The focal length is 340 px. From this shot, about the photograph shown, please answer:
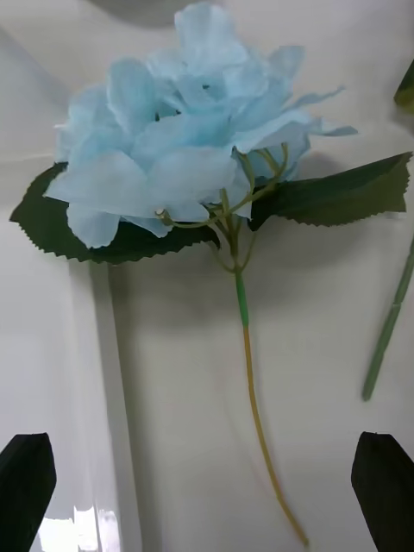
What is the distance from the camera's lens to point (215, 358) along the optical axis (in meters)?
0.215

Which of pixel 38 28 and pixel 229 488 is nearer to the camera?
pixel 229 488

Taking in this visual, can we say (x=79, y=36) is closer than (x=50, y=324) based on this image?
No

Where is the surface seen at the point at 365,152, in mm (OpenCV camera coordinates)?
(110, -85, 231)

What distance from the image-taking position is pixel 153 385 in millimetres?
212

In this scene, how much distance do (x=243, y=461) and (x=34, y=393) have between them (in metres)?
0.134

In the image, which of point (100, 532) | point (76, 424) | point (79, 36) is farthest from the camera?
point (79, 36)

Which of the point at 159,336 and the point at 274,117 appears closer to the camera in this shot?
the point at 274,117

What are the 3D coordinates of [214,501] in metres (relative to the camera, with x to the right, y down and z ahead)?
(0.006, 0.138, 0.205)

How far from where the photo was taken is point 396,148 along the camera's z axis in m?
0.231

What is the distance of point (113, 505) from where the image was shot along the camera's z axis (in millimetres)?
165

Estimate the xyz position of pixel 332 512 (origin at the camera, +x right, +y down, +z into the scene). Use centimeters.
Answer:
(7.8, 14.6, 20.5)

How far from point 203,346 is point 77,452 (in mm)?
96

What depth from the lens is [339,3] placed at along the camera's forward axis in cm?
24.2

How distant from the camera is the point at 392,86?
0.774ft

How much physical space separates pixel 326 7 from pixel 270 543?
0.363m

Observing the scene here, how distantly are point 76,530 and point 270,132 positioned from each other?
23.1cm

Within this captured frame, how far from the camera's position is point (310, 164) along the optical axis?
22.9 centimetres

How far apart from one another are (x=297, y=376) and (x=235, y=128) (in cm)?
15.5

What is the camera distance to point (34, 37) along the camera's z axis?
0.237 metres

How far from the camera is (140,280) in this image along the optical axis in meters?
0.219

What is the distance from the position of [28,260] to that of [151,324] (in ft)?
0.283

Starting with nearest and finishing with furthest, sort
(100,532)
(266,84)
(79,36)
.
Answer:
(266,84) < (100,532) < (79,36)
